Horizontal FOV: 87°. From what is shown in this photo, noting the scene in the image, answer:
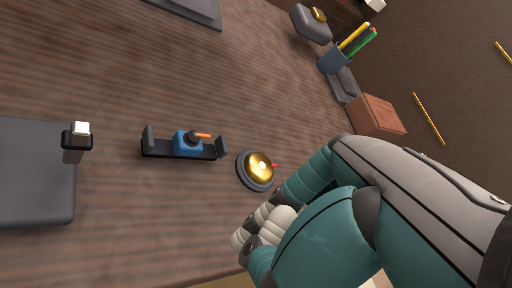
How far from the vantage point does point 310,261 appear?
0.075 m

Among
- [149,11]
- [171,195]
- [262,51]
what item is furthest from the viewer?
[262,51]

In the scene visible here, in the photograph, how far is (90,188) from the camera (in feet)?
1.270

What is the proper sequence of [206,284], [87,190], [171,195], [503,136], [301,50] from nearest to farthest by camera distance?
[87,190], [171,195], [301,50], [206,284], [503,136]

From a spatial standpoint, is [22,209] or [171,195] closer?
[22,209]

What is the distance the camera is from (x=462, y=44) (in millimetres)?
1640

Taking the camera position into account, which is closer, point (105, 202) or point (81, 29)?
point (105, 202)

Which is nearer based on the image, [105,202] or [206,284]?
[105,202]

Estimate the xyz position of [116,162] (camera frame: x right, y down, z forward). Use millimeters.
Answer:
(-218, 29, 427)

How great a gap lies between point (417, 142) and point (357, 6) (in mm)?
1227

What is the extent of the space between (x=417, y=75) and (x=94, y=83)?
194.5 cm

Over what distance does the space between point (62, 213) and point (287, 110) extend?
23.69 inches

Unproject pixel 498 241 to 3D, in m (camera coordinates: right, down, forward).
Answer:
(0.038, 0.015, 0.043)

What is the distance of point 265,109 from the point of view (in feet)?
2.410

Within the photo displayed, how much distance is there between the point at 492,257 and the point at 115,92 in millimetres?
538

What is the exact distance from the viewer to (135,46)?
565mm

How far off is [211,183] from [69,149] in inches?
10.19

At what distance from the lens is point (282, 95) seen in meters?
0.822

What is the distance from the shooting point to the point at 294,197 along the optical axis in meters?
0.127

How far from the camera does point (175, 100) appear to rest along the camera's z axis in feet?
1.836

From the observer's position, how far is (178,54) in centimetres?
63.2

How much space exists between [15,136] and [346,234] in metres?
0.408

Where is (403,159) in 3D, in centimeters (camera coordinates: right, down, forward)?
(4.3, 0.4, 7.9)
